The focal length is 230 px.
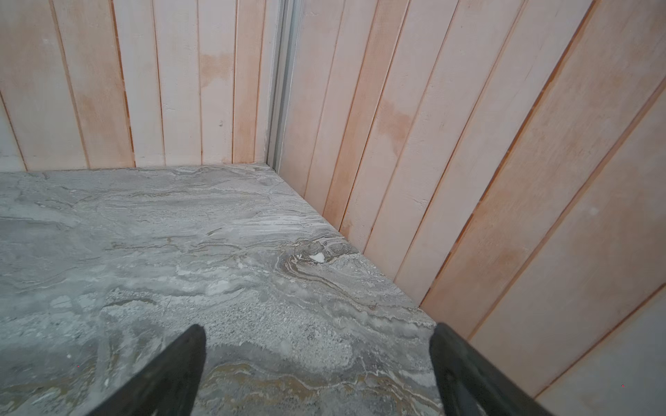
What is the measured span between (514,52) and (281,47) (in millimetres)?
395

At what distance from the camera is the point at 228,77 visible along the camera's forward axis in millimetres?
451

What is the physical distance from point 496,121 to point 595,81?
0.068 m

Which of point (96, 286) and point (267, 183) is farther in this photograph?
point (267, 183)

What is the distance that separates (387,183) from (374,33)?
0.202 meters

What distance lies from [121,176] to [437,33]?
513 mm

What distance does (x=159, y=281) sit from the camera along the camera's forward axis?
0.242 meters

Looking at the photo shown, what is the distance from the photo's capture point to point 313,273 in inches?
11.81

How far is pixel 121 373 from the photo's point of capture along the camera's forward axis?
17.1cm

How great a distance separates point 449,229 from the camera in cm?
29.3

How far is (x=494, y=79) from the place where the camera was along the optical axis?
0.781 feet

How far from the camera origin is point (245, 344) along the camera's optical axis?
207 mm

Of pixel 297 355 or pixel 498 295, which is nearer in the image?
pixel 297 355

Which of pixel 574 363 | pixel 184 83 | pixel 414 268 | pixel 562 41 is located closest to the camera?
pixel 562 41

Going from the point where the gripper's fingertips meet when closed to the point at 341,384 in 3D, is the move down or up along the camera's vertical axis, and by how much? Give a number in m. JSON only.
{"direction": "down", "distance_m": 0.091}

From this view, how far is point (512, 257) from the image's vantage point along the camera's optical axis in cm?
24.7

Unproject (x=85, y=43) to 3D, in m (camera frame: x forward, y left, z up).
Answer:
(0.336, 0.342, 0.220)

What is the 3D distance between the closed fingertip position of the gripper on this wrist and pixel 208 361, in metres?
0.149

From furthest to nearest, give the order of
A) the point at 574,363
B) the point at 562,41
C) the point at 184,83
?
the point at 184,83 > the point at 574,363 > the point at 562,41

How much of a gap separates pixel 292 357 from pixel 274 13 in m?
0.533

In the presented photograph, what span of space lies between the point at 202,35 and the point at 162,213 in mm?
294

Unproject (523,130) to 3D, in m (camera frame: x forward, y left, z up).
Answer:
(0.226, -0.196, 0.069)

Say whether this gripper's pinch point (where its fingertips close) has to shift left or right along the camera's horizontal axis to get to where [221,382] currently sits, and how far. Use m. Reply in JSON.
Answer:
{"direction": "left", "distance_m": 0.078}

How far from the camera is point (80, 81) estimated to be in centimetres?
34.8

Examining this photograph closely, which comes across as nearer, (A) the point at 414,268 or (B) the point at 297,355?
(B) the point at 297,355

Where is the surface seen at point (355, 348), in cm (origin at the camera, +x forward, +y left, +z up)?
(22.7, -3.2, -13.0)

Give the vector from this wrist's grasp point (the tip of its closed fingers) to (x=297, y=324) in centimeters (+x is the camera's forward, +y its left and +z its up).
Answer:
(13.9, 2.6, -6.1)
